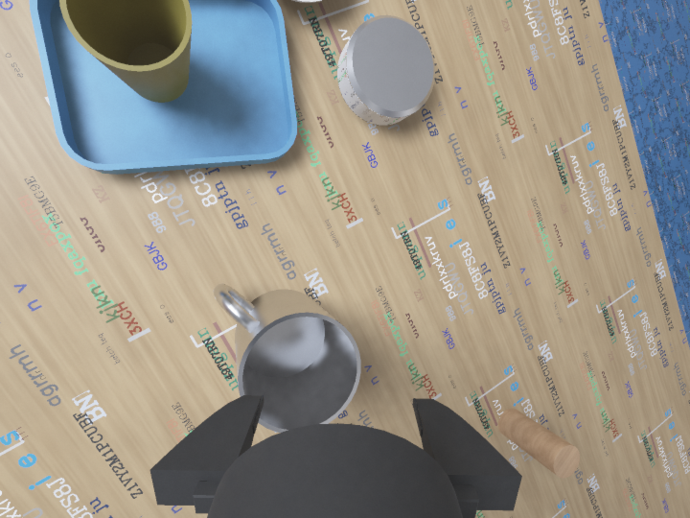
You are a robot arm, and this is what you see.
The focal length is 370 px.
> the 3d offset from hand to the cylinder @ (540,442) in hand frame
a: 203 mm to the left; 188 mm down; 154 mm forward
b: 203 mm to the right; 188 mm up; 154 mm forward
c: 203 mm to the left; 188 mm up; 154 mm forward
d: 203 mm to the right; 188 mm down; 154 mm forward
d
> Estimate the distance from the fingertips to the cup @ (136,41).
a: 170 mm
b: 296 mm
b
> How far above or below the gripper's pointing line is the can @ (385,70) in the wrist camera image?
a: 162 mm up
b: 162 mm down
a
> Please report the up or down distance, in the wrist camera image, between the gripper's pointing line and the tray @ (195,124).
a: 119 mm up
b: 119 mm down
a
> which direction should the robot hand go, and how much, to face the point at (51,143) straight on
a: 218 mm to the left; 105 mm down
b: 218 mm to the left; 105 mm up
c: 218 mm to the right; 105 mm up
d: 218 mm to the right; 105 mm down
b
